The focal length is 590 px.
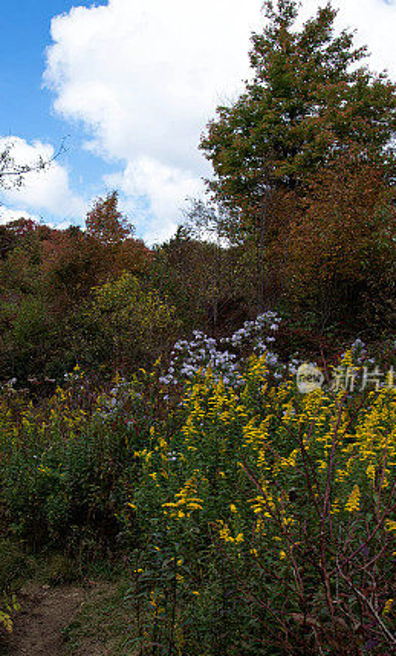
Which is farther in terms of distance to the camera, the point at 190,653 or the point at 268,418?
the point at 268,418

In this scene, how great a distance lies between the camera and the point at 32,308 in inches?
525

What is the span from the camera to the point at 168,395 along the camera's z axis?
6.56 meters

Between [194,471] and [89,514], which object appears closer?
[194,471]

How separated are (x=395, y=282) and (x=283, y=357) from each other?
141 inches

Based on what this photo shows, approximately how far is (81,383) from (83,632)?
5.87m

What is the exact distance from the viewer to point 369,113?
23699 mm

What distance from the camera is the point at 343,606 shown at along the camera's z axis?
1510mm

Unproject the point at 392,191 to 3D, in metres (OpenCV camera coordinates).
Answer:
(4.61, -3.21, 14.92)

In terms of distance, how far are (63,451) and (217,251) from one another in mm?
11672

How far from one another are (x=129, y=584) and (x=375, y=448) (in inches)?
79.7

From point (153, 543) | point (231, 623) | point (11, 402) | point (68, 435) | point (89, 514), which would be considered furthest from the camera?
point (11, 402)

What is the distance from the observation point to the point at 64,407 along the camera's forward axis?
7.12 metres

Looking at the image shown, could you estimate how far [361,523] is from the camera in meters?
2.35

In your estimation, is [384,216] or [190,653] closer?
[190,653]

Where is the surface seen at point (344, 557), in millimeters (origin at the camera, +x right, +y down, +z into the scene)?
(390, 614, 1566)

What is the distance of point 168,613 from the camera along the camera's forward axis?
294 centimetres

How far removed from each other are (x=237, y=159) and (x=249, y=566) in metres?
23.1

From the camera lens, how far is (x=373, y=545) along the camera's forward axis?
7.18ft

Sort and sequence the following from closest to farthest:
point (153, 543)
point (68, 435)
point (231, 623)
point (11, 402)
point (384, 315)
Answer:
1. point (231, 623)
2. point (153, 543)
3. point (68, 435)
4. point (11, 402)
5. point (384, 315)

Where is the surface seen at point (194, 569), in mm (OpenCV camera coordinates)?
(-17, 1342, 3187)

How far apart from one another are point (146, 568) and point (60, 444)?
252 cm

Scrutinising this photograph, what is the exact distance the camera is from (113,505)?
16.1ft
